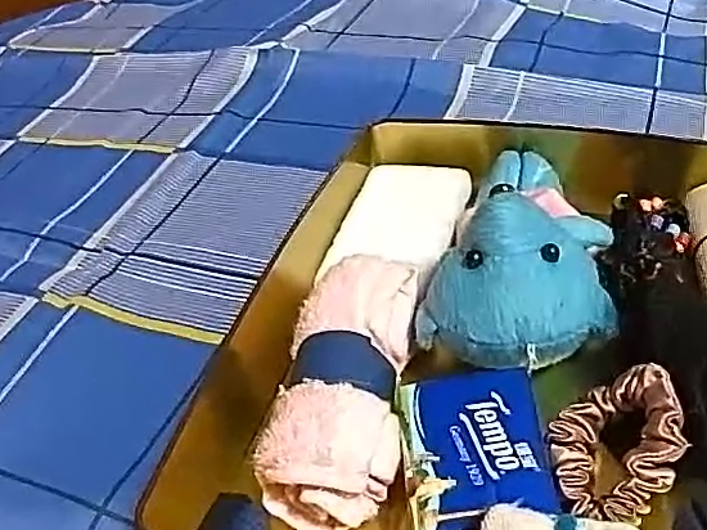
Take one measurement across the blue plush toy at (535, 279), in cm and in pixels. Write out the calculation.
True span ≈ 7.5 cm
Opposite edges: (457, 238), (615, 322)
Apparent span = √((615 - 457)² + (322 - 238)²) = 179 px
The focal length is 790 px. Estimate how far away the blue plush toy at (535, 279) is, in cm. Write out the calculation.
Depth = focal length · true span / apparent span = 790 · 7.5 / 179 = 33.1 cm
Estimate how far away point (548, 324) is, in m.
0.310
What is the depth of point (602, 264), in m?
0.354
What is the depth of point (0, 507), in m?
0.298
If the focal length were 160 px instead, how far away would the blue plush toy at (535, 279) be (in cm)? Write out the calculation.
Depth = focal length · true span / apparent span = 160 · 7.5 / 179 = 6.7 cm
